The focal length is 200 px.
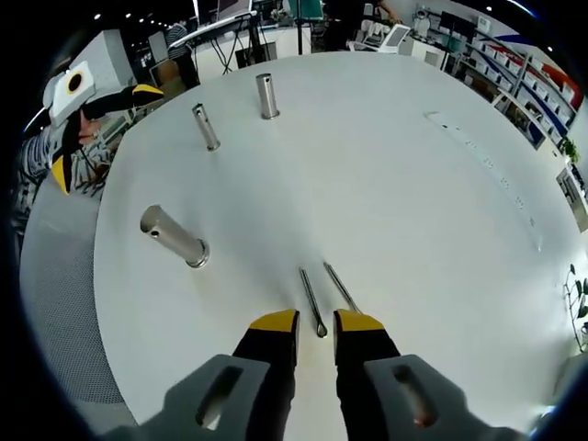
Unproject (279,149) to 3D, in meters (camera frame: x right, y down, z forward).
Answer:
(-0.029, -0.084, 0.204)

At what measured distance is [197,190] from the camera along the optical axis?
18.2 cm

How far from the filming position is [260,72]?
354 millimetres

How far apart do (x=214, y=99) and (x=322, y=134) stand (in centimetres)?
25.5

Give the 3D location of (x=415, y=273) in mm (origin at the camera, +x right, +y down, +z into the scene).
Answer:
(88, 39, 136)

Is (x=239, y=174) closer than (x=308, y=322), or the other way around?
(x=308, y=322)

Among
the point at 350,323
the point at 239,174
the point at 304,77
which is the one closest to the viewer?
the point at 350,323

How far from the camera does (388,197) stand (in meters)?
0.170

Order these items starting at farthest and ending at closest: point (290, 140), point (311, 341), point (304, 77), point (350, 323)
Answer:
1. point (304, 77)
2. point (290, 140)
3. point (311, 341)
4. point (350, 323)

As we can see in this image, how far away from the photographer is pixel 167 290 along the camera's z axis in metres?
0.133

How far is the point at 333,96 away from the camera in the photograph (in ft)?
0.870

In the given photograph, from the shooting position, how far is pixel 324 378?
10.4cm

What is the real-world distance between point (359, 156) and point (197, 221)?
17.8 cm

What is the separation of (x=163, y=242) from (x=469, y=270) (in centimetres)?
24.9

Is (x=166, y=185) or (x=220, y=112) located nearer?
(x=166, y=185)

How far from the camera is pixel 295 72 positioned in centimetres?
33.8

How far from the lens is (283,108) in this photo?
249 millimetres

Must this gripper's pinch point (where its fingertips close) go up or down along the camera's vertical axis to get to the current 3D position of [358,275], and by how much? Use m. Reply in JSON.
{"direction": "up", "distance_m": 0.024}

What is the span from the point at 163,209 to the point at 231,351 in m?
0.164

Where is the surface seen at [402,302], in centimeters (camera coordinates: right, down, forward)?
(7.3, 5.9, 12.6)

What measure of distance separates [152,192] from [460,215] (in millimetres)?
360

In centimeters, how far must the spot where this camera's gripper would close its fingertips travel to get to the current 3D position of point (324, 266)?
3.6

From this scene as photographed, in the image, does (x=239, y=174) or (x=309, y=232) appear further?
(x=239, y=174)

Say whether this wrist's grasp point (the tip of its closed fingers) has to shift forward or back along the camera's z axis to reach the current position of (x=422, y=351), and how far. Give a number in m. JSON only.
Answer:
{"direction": "back", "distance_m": 0.020}

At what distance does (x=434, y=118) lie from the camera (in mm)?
246

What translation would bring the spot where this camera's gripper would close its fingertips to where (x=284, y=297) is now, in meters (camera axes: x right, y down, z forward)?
(-0.019, -0.010, 0.007)

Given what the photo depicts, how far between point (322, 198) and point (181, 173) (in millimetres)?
175
